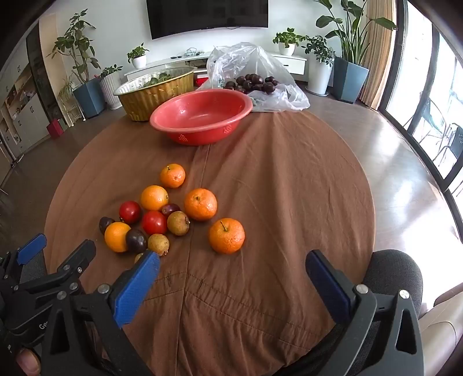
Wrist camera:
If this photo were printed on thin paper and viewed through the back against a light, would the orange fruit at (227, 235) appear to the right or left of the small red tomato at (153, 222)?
left
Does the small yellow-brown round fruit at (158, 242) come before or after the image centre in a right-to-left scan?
after
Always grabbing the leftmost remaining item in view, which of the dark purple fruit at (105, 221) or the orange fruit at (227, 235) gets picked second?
the orange fruit
